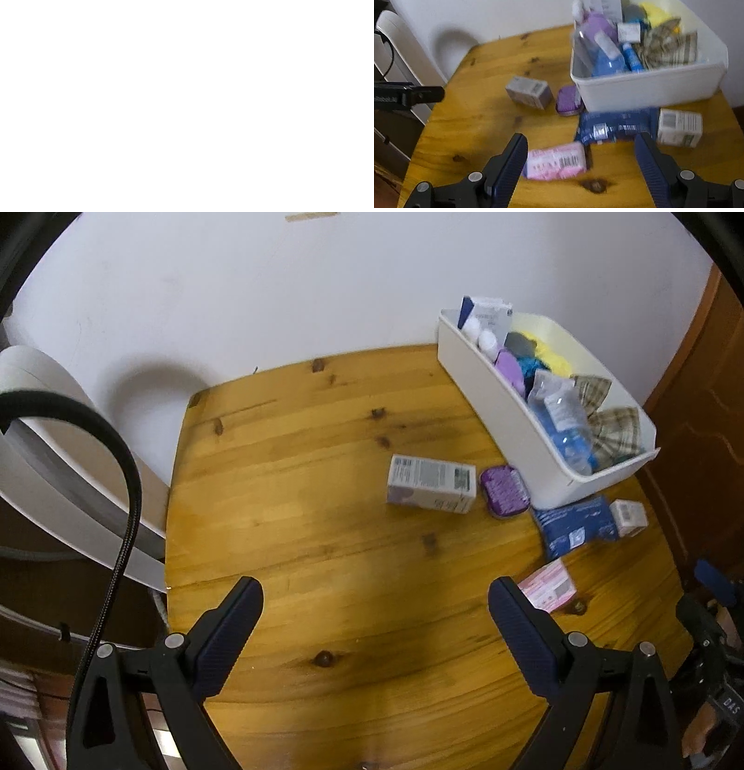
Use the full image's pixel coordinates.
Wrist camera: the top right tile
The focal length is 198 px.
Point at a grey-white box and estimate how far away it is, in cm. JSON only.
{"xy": [530, 96], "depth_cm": 34.7}
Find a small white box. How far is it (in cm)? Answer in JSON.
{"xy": [679, 127], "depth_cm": 23.6}
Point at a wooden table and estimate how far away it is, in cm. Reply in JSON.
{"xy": [476, 115], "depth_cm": 37.8}
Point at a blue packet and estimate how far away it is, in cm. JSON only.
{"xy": [611, 126], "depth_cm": 26.8}
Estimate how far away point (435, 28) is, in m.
0.570
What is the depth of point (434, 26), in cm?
56.3
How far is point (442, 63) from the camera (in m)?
0.679
